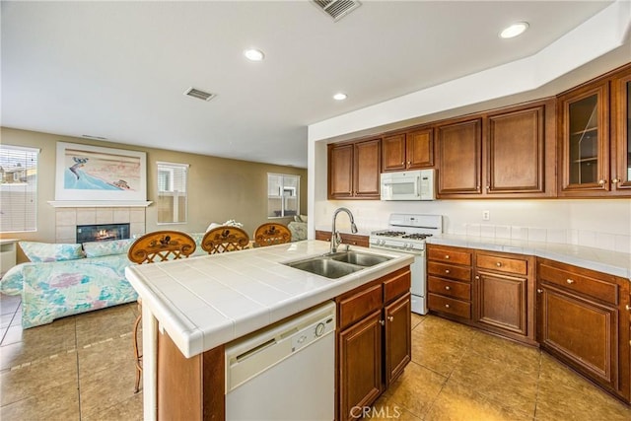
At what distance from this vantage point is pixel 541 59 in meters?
2.10

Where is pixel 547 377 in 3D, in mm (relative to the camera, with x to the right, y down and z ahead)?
(1762, 1265, 1917)

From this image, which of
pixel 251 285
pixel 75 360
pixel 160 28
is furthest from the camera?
pixel 75 360

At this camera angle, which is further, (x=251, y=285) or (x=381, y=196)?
(x=381, y=196)

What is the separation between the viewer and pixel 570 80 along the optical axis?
6.68 ft

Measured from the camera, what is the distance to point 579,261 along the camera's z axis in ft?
6.15

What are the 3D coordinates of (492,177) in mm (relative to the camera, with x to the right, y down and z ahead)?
(1872, -344, 2672)

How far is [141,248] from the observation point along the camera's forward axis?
1.78m

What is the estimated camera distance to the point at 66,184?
15.1 feet

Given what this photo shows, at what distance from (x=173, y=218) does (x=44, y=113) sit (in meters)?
3.03

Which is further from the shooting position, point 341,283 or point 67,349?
point 67,349

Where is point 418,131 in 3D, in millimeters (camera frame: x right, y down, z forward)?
(1302, -997, 3191)

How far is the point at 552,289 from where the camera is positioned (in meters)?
2.09

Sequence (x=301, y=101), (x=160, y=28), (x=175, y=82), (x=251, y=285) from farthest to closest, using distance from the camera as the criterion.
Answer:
(x=301, y=101) > (x=175, y=82) > (x=160, y=28) > (x=251, y=285)

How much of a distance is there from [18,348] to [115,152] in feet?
13.1

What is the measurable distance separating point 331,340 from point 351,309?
189 mm

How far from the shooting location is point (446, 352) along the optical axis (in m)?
2.24

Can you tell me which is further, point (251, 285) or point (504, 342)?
point (504, 342)

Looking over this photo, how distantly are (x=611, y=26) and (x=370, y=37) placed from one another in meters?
1.52

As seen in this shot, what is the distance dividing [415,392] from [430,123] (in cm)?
275

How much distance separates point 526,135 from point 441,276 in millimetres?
1651

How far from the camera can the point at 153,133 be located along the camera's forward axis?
14.6ft

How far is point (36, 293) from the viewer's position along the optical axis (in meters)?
2.64
